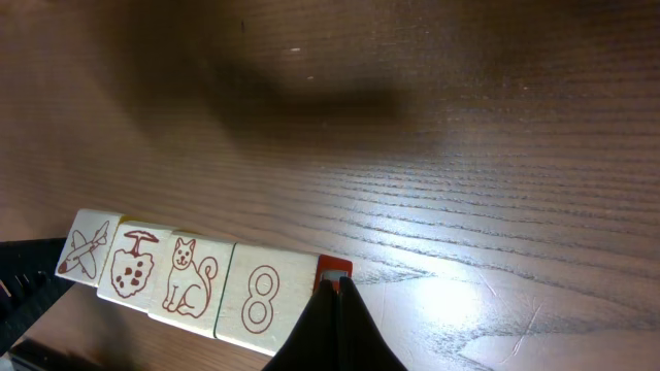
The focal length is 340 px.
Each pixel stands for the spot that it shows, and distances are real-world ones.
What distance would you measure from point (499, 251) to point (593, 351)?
2.55 inches

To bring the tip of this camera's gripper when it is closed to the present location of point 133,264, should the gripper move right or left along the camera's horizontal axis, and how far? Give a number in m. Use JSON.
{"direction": "left", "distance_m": 0.075}

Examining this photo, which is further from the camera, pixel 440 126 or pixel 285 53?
pixel 285 53

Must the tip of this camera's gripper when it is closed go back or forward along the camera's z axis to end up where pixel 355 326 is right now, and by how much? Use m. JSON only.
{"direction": "back", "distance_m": 0.029}

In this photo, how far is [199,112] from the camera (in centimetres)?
22.5

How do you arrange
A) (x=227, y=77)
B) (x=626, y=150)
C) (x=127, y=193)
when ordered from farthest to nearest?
(x=127, y=193) > (x=227, y=77) > (x=626, y=150)

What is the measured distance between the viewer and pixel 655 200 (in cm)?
13.8

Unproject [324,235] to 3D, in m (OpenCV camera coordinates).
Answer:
(-0.002, 0.032, 0.209)

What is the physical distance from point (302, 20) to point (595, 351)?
0.224 m

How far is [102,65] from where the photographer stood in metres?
0.252

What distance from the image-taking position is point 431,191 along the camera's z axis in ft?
0.574

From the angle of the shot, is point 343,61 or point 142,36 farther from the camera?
point 142,36

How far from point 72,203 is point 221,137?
0.203m

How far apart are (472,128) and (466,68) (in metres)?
0.028

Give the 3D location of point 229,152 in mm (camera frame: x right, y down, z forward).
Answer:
(-65, -21, 223)

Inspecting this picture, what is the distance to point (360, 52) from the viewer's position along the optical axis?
172 mm

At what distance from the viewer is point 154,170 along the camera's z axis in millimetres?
257

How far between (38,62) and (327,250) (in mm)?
295

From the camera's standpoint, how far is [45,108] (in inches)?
11.64

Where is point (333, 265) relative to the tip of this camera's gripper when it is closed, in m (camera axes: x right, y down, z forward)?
(0.002, -0.009, 0.010)

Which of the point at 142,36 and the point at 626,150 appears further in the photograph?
the point at 142,36

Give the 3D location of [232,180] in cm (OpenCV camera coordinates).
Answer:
(-6.4, -0.2, 22.8)

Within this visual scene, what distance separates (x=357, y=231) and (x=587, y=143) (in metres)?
0.119

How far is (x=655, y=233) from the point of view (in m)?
0.141

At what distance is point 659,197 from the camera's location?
13.7 cm

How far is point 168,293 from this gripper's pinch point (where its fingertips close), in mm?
62

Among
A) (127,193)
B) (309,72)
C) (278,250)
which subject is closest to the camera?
(278,250)
